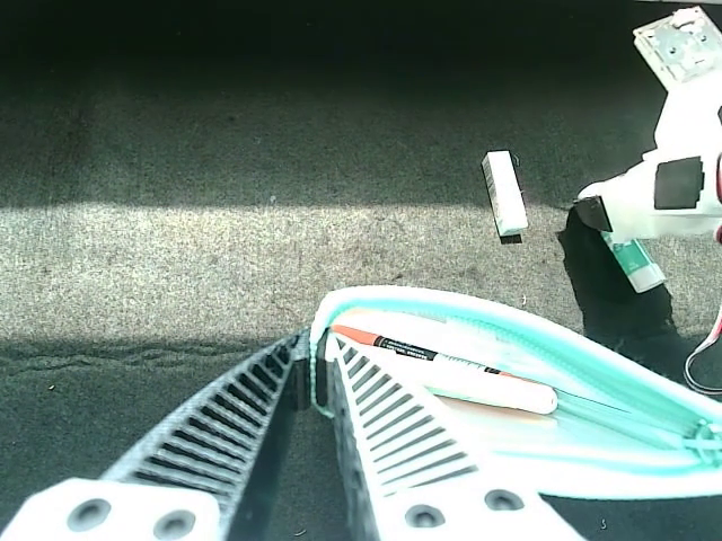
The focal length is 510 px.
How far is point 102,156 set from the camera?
344 mm

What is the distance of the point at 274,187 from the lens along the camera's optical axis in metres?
0.344

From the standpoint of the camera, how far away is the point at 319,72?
1.207 ft

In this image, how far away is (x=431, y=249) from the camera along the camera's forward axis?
13.24 inches

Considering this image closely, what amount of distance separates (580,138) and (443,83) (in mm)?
104

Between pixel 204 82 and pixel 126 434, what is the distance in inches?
9.45

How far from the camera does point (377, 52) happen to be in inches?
14.72

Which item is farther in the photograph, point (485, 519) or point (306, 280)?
point (306, 280)

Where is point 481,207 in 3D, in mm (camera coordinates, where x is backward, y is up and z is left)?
(-345, 50, -77)

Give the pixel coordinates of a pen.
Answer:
[451, 363]

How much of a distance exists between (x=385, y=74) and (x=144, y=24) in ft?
0.580

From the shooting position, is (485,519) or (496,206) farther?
(496,206)

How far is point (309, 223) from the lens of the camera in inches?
13.29

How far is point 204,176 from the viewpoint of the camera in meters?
0.344

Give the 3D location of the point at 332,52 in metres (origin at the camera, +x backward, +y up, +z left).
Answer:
(-0.373, 0.168, 0.025)

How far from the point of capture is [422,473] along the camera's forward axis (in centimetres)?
8.9

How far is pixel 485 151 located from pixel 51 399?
1.043 ft

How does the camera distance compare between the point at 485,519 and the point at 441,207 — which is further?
the point at 441,207
